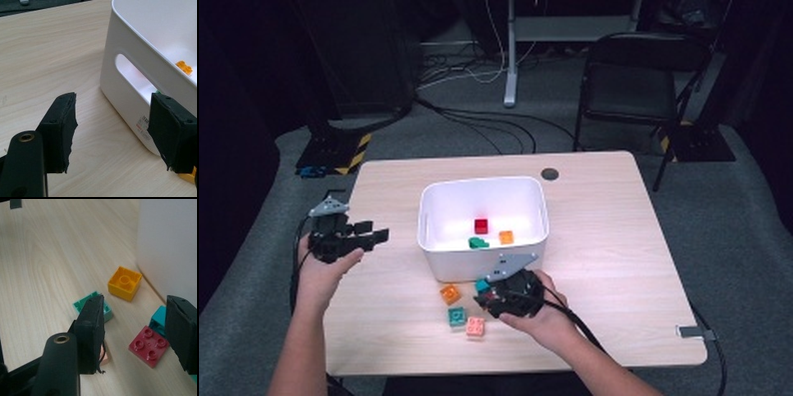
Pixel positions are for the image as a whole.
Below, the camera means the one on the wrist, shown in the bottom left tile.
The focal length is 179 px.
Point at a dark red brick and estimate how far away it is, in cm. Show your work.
Pixel: (149, 346)
Edge pixels: (136, 336), (162, 356)
Size in pixels = sqrt((162 - 136)**2 + (356 - 336)**2) = 33 px
Physical size ~ 3.2 cm
Distance = focal length * physical size / size in pixels = 179 * 3.2 / 33 = 17.4 cm
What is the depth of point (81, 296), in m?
0.228
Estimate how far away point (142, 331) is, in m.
0.192
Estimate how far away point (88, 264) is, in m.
0.258
